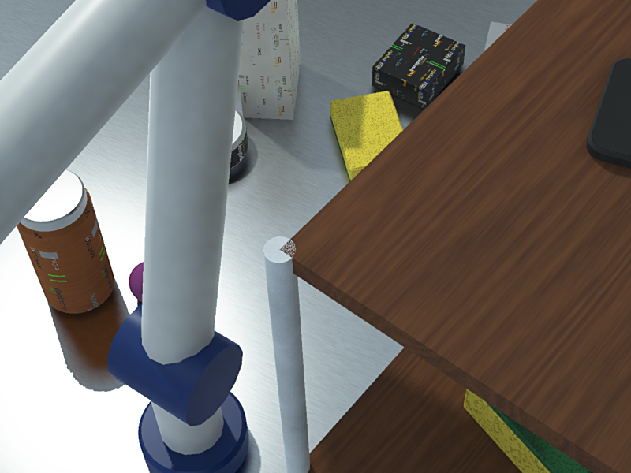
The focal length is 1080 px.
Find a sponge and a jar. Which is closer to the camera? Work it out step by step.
Sponge: pixel (364, 128), depth ≈ 118.9 cm
Jar: pixel (68, 247), depth ≈ 99.2 cm
Compare the depths: 99.2 < 118.9
Closer to the camera: jar
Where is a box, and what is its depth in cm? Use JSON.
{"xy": [418, 65], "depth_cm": 123.8}
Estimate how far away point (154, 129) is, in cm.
71.0
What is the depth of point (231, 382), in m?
0.887
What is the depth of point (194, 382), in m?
0.826
